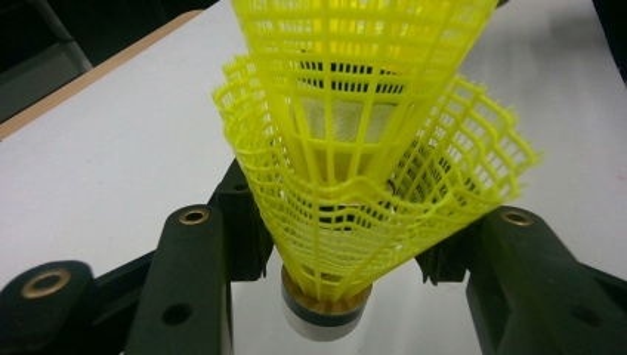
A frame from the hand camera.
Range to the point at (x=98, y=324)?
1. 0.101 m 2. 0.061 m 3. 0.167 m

2.

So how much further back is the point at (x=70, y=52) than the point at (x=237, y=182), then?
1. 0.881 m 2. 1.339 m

2.

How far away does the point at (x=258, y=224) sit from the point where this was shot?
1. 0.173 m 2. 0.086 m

2.

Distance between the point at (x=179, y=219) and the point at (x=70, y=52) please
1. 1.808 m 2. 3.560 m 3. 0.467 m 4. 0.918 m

1.

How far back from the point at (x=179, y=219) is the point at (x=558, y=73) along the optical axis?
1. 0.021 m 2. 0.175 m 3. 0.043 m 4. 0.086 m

2.

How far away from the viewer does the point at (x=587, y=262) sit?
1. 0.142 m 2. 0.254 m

1.

